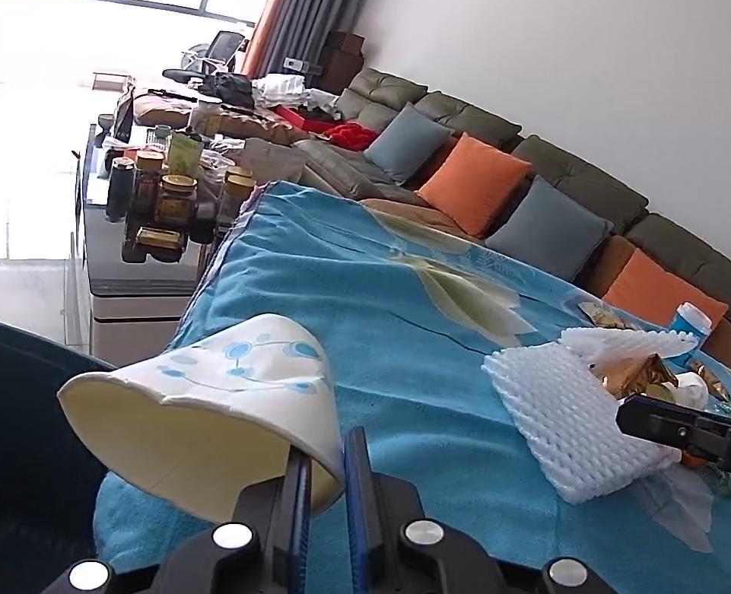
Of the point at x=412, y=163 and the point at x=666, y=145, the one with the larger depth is the point at x=412, y=163.
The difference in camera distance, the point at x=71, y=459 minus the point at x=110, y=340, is -50.6 centimetres.
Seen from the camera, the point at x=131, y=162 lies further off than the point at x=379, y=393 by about 78.8 centimetres.
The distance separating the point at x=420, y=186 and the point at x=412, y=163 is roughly 11.9 centimetres.
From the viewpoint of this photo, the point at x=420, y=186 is 219.2 centimetres away.
